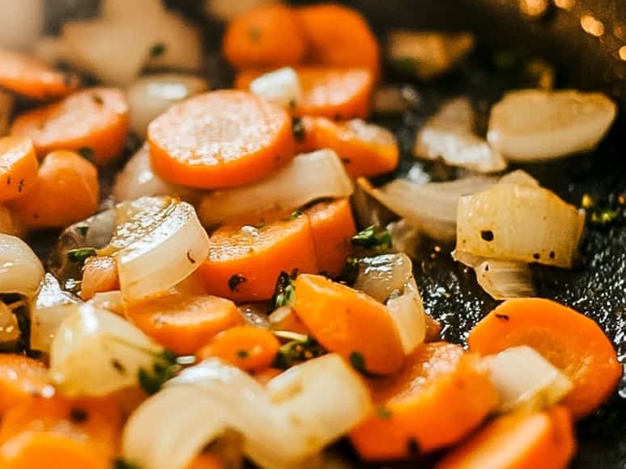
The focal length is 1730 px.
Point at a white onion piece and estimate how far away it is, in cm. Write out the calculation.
Pixel: (279, 189)
Edges: (200, 216), (344, 169)
Apparent span = √((344 − 200)² + (216 − 169)²) = 151 px
Actual span ≈ 3.2 cm
Depth = focal length × actual span / apparent span = 1730 × 3.2 / 151 = 36.7 cm
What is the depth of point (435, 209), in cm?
36.7
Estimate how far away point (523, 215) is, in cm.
35.6
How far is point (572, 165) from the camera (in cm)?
38.2
